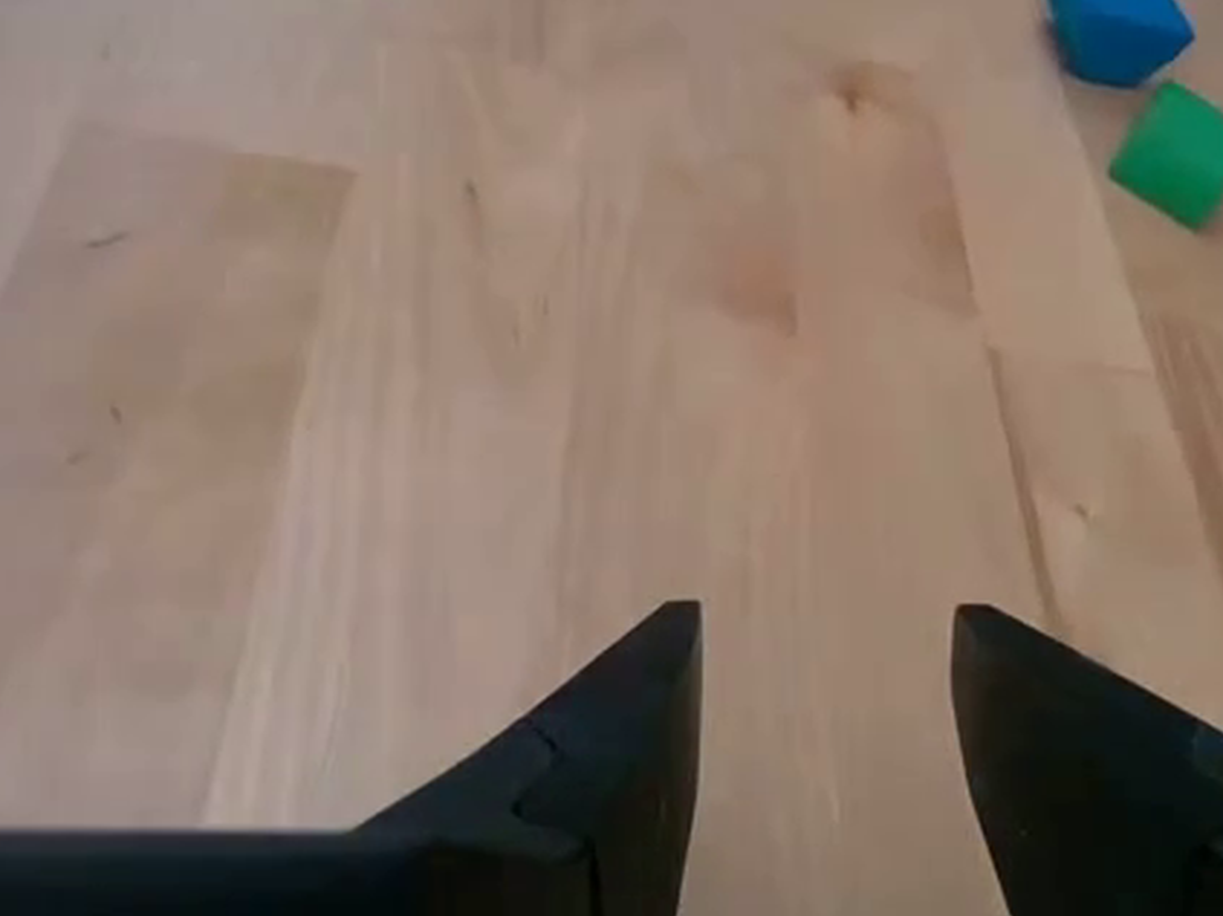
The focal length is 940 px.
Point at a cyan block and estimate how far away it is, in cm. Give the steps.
Location: (1123, 27)
Edge pixels: (1056, 27), (1189, 27)
Span in pixels = 1189 - 1056 = 133 px
Actual span ~ 3.8 cm
Distance from the camera = focal length * actual span / span in pixels = 940 * 3.8 / 133 = 26.9 cm
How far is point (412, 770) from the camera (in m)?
0.137
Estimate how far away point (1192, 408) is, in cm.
22.6
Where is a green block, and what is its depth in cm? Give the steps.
Location: (1186, 145)
Edge pixels: (1151, 205), (1213, 107)
Span in pixels = sqrt((1213 - 1151)**2 + (205 - 107)**2) = 116 px
Actual span ~ 3.1 cm
Distance from the camera = focal length * actual span / span in pixels = 940 * 3.1 / 116 = 25.1 cm
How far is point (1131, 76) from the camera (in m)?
0.286
